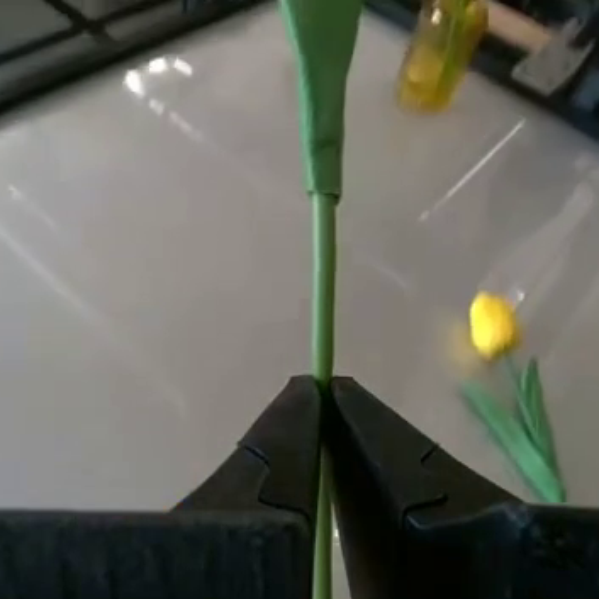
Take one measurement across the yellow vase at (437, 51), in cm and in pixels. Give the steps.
True size ~ 6.0 cm
Opposite edges: (411, 42), (469, 62)
Apparent size = sqrt((469 - 411)**2 + (62 - 42)**2) = 61 px
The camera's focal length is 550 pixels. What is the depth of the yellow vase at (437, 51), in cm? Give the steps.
Depth = focal length * true size / apparent size = 550 * 6.0 / 61 = 54.1 cm
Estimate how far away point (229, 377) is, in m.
0.366
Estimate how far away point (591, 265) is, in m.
0.480
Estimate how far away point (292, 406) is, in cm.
8.9
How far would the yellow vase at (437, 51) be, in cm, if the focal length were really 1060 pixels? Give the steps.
Depth = focal length * true size / apparent size = 1060 * 6.0 / 61 = 104.3 cm
